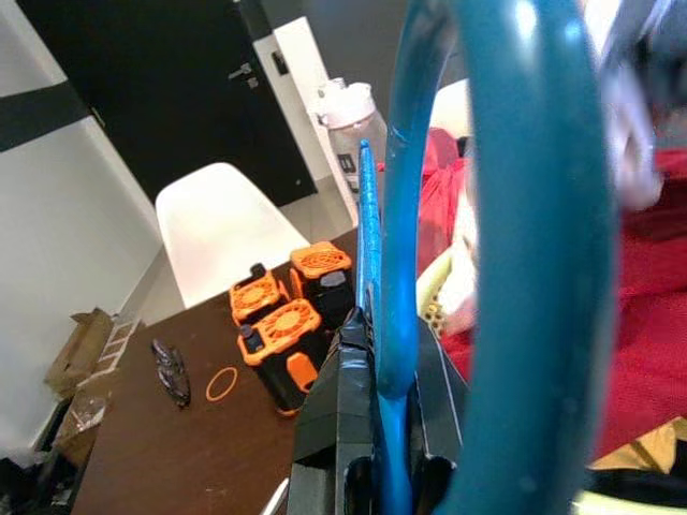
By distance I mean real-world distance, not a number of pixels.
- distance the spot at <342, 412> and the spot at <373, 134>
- Roughly 483mm
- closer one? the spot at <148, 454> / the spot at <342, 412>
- The spot at <342, 412>
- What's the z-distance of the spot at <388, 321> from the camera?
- Roughly 68mm
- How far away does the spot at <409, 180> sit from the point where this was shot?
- Roughly 69mm
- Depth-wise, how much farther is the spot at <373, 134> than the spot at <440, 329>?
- Roughly 186mm
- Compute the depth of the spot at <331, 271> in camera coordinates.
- Roughly 480mm
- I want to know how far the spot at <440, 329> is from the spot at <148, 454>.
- Roughly 353mm
